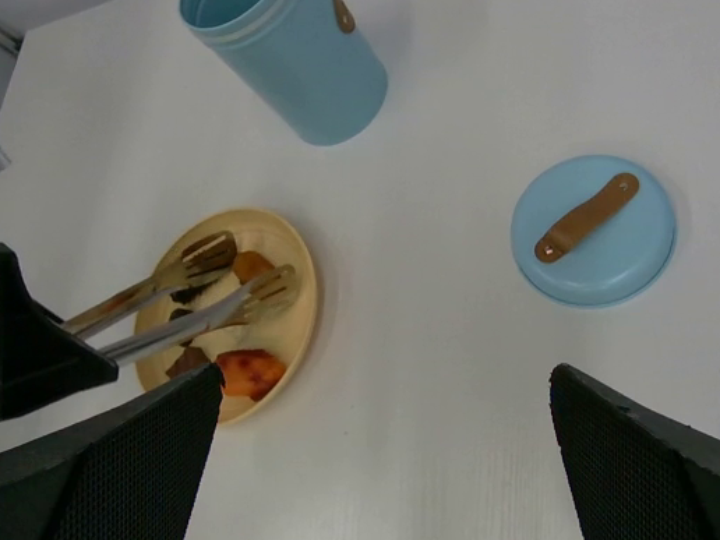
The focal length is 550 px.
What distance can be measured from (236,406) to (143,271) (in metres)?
0.207

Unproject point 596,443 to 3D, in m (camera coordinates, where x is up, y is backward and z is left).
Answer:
(-0.036, -0.110, -0.050)

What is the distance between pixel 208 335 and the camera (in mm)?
507

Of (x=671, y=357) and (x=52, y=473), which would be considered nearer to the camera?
(x=52, y=473)

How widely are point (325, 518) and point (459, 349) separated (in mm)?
160

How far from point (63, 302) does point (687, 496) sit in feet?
2.197

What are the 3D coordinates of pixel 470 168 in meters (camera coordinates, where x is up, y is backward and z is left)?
(0.082, -0.442, -0.090)

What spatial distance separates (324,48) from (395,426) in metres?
0.295

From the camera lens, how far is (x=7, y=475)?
0.254 ft

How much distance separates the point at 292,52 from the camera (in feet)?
1.383

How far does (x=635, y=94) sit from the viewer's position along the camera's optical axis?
0.398 metres

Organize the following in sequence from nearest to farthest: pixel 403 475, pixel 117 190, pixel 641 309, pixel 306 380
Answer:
pixel 641 309, pixel 403 475, pixel 306 380, pixel 117 190

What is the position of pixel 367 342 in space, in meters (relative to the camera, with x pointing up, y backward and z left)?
(-0.058, -0.432, -0.006)

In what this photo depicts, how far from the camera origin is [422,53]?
1.663ft

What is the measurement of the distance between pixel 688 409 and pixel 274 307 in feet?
1.056

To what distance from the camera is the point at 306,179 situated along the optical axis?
1.706 feet

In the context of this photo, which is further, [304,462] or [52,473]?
[304,462]

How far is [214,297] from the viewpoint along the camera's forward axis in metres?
0.519

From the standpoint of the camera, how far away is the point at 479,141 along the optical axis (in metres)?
0.447

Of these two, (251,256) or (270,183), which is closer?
(251,256)

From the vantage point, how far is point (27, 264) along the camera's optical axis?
68.4cm

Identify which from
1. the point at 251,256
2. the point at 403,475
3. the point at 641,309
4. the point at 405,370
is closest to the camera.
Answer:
the point at 641,309

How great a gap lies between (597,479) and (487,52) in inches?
17.19
